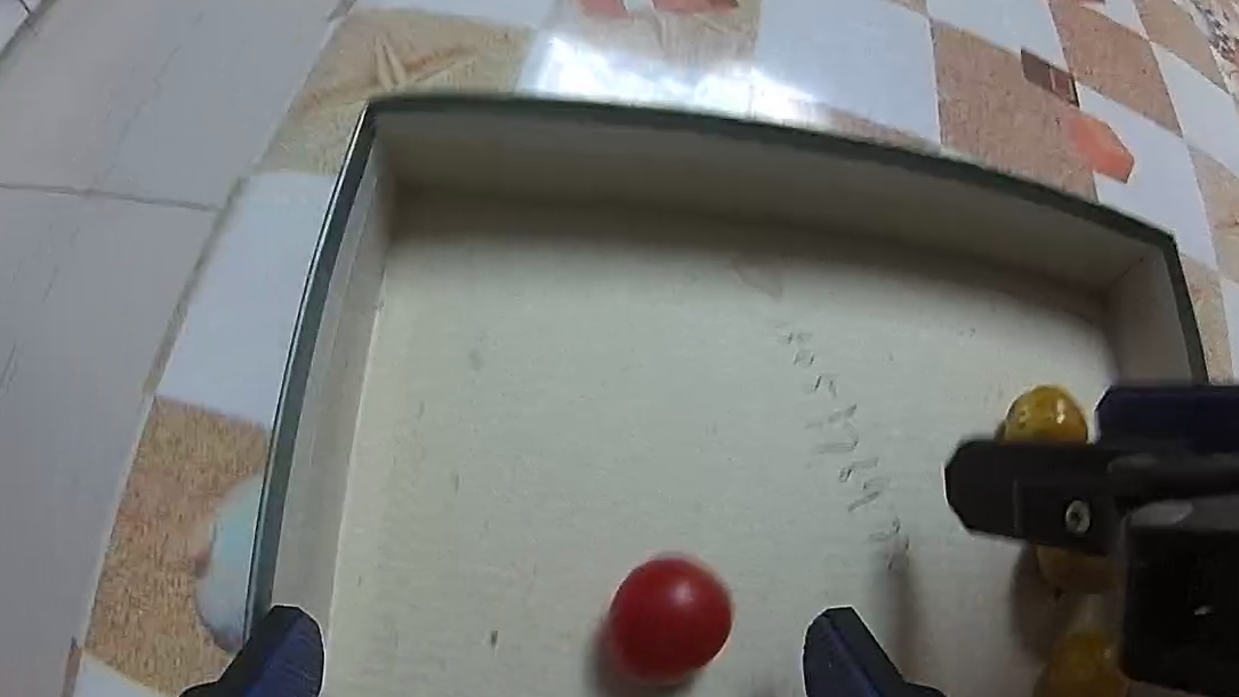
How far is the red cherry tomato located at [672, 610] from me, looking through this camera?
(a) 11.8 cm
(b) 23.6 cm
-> (a) 11.8 cm
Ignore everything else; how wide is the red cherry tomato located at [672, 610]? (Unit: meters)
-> 0.023 m
